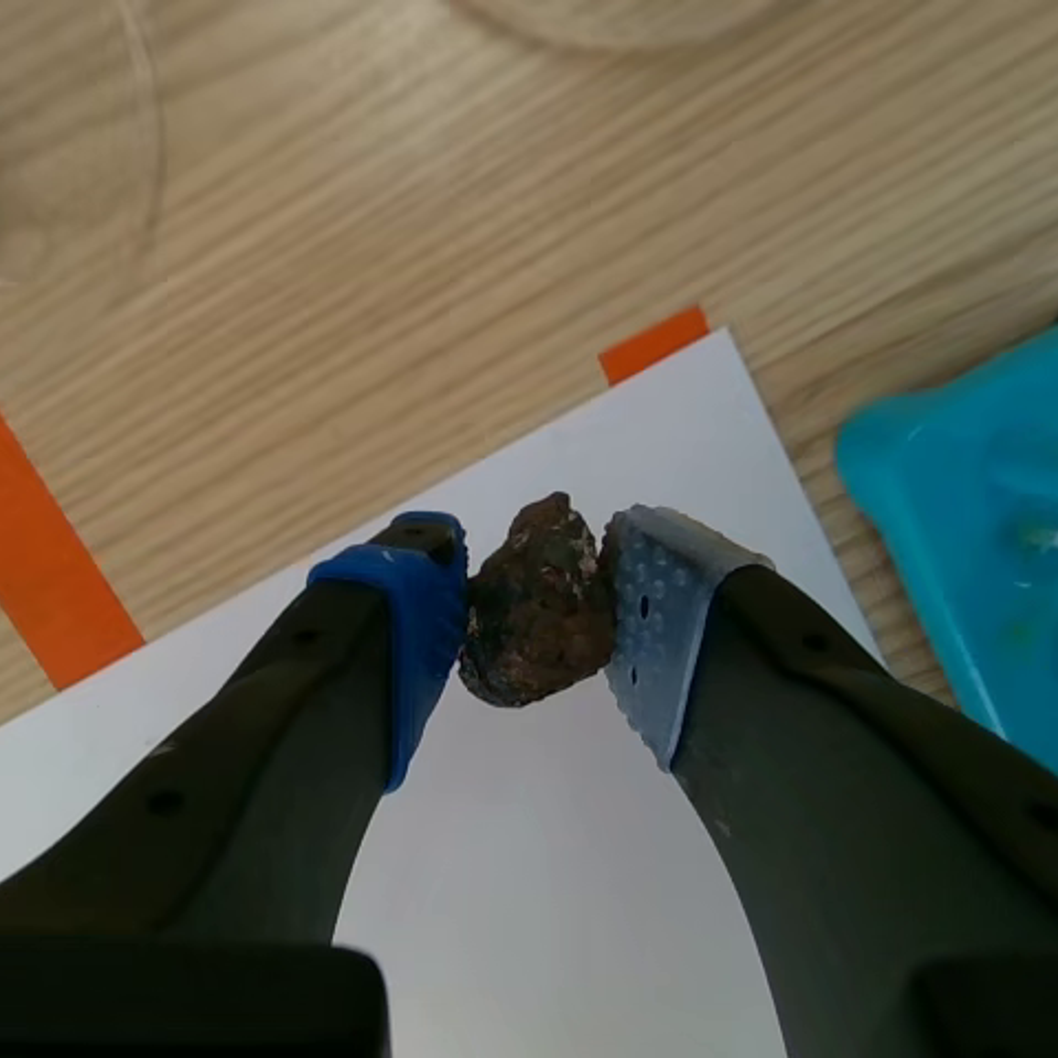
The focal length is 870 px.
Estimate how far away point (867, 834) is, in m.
0.082
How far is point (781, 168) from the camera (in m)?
0.145
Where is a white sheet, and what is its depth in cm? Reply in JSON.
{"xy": [545, 909], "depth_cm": 17.0}
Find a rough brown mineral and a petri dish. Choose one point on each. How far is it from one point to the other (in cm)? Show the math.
Rough brown mineral: pixel (541, 594), depth ≈ 13.6 cm
Petri dish: pixel (45, 82), depth ≈ 14.3 cm
Offset in the image plane ≈ 11.8 cm
Depth offset = 14.3 − 13.6 = 0.7 cm
Total distance = √(offset in the image plane² + depth offset²) = √(11.8² + 0.7²) = 11.8 cm
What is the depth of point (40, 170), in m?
0.146
